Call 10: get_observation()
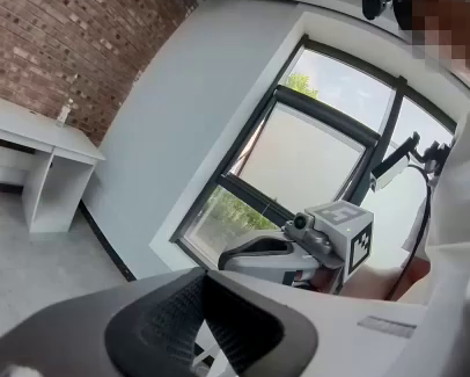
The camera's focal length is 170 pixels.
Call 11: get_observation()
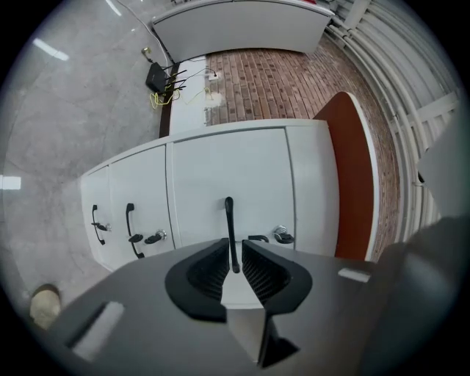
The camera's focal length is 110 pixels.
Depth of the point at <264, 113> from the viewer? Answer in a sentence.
It's 0.72 m away.
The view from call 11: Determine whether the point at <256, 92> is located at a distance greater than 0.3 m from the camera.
yes
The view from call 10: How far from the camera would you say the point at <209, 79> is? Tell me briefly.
Roughly 1.26 m.
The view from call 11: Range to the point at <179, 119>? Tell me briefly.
Close to 0.75 m.
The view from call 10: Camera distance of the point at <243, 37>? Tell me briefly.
Roughly 1.24 m.
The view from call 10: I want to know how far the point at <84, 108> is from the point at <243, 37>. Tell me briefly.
Somewhere around 1.57 m.
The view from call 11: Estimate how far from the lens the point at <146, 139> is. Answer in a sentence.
The camera is 0.62 m from the point at <146, 139>.
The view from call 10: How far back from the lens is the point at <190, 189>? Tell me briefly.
1.25 m.
